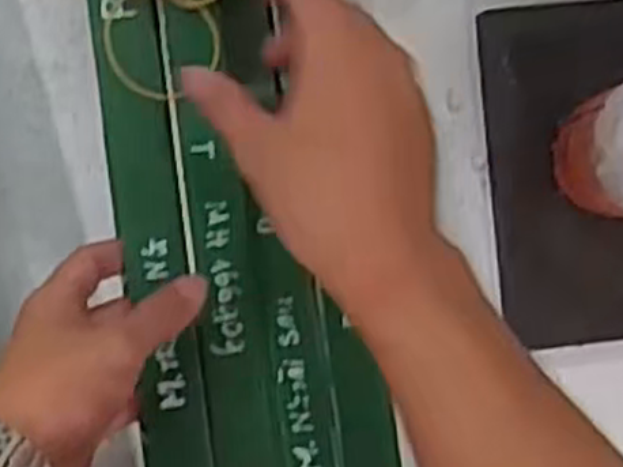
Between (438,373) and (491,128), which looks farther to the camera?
(491,128)

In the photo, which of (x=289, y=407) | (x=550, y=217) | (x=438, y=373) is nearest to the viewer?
(x=438, y=373)

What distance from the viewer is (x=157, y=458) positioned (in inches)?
21.02

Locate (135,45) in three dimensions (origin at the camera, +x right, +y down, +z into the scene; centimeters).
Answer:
(-9.3, -9.8, 55.6)

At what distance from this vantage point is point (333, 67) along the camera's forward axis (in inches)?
17.70

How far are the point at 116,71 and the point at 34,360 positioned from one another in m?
0.175

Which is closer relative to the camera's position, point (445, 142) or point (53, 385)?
point (53, 385)

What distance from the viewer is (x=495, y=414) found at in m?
0.389

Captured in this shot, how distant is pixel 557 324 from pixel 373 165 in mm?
263

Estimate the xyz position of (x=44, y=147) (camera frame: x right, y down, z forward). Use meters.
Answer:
(-0.156, -0.051, 0.608)

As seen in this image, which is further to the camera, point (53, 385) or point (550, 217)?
point (550, 217)

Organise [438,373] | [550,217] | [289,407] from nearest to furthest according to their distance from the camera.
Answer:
1. [438,373]
2. [289,407]
3. [550,217]

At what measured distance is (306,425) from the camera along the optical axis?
1.769 ft

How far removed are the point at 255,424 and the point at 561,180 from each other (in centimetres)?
23.9

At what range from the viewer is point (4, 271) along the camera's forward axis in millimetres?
605

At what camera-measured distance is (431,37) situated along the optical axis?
661 millimetres

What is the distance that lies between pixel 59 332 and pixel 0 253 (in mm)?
166

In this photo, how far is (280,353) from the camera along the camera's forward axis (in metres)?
0.545

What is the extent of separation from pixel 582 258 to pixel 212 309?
0.790 feet

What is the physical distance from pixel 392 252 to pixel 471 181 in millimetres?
247

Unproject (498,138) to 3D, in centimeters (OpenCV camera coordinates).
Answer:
(10.9, -5.5, 65.4)

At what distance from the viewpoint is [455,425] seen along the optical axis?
394 mm

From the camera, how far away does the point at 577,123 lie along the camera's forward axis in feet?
2.031
